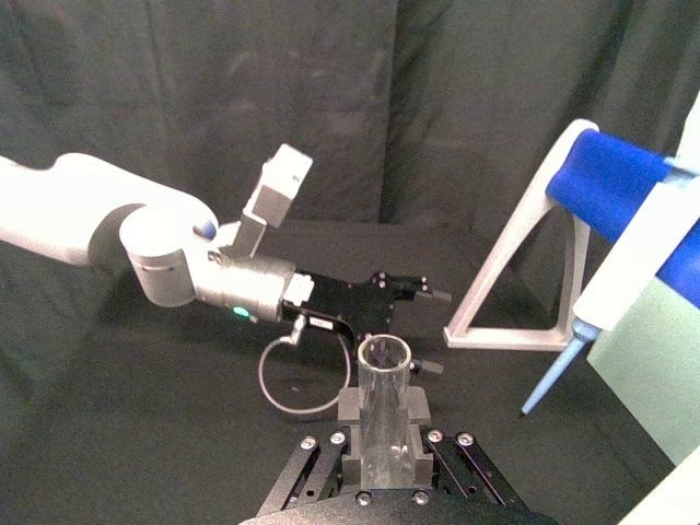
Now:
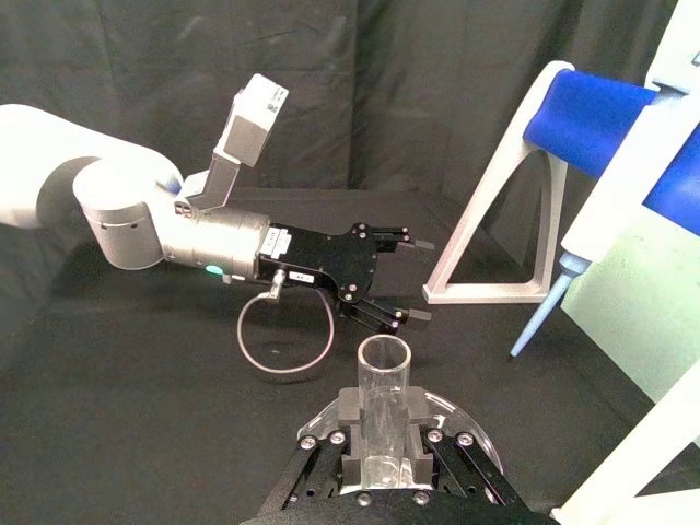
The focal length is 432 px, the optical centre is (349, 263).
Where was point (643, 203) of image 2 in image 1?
[656, 275]
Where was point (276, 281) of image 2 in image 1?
[296, 327]
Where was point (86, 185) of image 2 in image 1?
[132, 231]
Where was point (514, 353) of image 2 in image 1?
[525, 410]
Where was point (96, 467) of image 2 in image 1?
[124, 492]
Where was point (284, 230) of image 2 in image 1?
[308, 277]
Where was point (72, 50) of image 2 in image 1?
[130, 92]
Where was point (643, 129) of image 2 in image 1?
[653, 206]
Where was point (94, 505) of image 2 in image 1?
out of view
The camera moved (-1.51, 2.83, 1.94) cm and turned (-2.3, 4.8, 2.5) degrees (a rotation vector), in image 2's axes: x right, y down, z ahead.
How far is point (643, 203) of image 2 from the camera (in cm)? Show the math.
Same point in image 1: (656, 275)
Lens distortion: small
With the camera's turn undone = (656, 275) rotated by (2.3, -4.8, -2.5) degrees = (604, 246)
Disparity in y = 246 − 203 = 43 px
Pixels from centre = 246 − 263 = -17 px
Depth = (focal length × move down − pixels from centre × move ahead) ÷ disparity = (432 × 2.83 − (-17) × 1.94) ÷ 43 = (1222.56 − (-32.98)) ÷ 43 = 1255.54 ÷ 43 = 29.2 cm
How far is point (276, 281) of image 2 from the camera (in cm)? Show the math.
Same point in image 1: (296, 327)
Lens distortion: small
With the camera's turn undone = (296, 327) rotated by (2.3, -4.8, -2.5) degrees = (262, 313)
Disparity in y = 313 − 281 = 32 px
Pixels from centre = 313 − 263 = 50 px
Depth = (focal length × move down − pixels from centre × move ahead) ÷ disparity = (432 × 2.83 − 50 × 1.94) ÷ 32 = (1222.56 − 97) ÷ 32 = 1125.56 ÷ 32 = 35.2 cm
